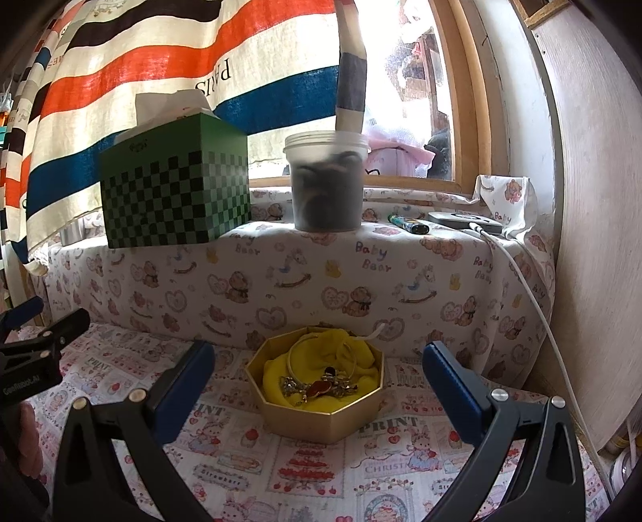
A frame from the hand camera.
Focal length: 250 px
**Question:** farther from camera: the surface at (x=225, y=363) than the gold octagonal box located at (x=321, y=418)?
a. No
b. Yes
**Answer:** b

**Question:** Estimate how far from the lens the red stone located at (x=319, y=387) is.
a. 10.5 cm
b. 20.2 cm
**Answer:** b

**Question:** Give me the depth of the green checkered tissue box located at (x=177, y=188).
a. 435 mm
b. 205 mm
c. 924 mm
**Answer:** b

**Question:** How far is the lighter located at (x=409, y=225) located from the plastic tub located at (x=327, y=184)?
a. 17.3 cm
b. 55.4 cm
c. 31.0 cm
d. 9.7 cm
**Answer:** d

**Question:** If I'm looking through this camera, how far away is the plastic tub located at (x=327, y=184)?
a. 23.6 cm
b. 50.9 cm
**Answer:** a

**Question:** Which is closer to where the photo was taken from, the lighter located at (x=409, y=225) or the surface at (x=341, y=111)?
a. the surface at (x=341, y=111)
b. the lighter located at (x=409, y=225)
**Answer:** a

